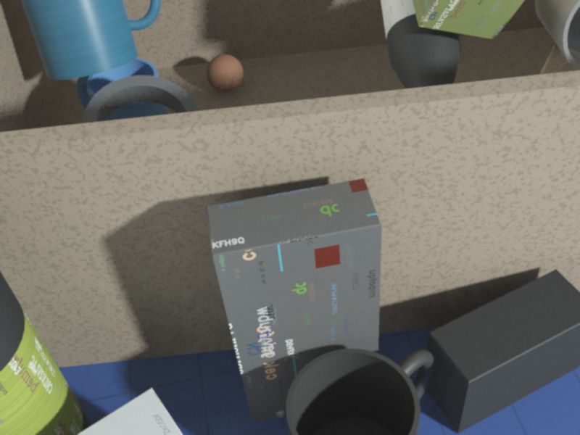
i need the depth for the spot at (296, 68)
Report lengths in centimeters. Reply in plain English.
The camera is 78.7cm from the spot at (296, 68).
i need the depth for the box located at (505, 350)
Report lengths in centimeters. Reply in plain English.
The camera is 44.6cm from the box located at (505, 350).
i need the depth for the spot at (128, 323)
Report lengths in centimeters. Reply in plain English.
The camera is 51.0cm from the spot at (128, 323).
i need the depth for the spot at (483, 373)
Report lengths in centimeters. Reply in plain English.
The camera is 43.6cm from the spot at (483, 373).
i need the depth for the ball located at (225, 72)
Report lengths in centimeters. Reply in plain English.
The camera is 73.7cm from the ball located at (225, 72).
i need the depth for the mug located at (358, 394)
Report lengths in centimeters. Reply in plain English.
The camera is 46.8cm from the mug located at (358, 394).
